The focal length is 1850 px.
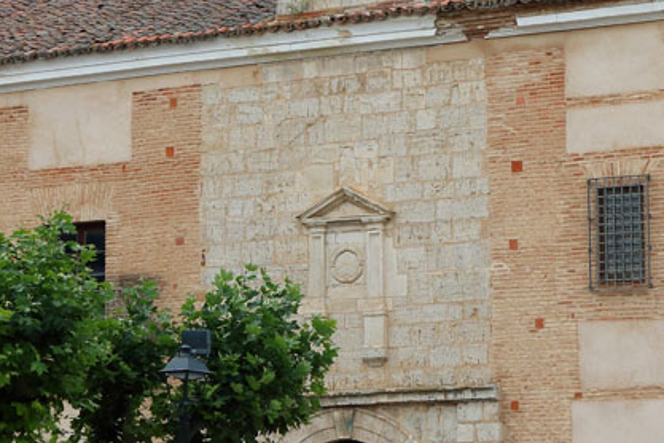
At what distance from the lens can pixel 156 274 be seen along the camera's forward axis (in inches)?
954

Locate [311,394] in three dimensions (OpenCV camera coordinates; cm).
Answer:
(-23, 189, 2018)

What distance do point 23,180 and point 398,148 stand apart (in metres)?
5.38

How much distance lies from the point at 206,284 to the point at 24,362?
22.9ft

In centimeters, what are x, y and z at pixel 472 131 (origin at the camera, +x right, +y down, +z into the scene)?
(173, -111, 2275)

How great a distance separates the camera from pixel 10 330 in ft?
55.8

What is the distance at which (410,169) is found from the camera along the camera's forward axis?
23.0 meters

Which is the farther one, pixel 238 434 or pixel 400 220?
pixel 400 220

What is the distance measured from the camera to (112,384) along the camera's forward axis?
18.8 m

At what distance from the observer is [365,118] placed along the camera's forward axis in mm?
23451

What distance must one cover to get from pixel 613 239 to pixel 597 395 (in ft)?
6.09

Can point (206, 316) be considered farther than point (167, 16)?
No

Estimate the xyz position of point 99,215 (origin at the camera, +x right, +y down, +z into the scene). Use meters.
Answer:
(-3.09, -0.07, 24.60)

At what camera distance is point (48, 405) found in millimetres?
17742

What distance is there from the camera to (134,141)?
2461 cm

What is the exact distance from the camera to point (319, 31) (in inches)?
934

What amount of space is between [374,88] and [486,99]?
1553 mm

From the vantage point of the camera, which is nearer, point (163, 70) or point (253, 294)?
point (253, 294)

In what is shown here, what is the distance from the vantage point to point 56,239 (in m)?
18.1

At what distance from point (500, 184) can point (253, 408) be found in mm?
5252

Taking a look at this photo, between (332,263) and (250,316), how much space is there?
14.5ft
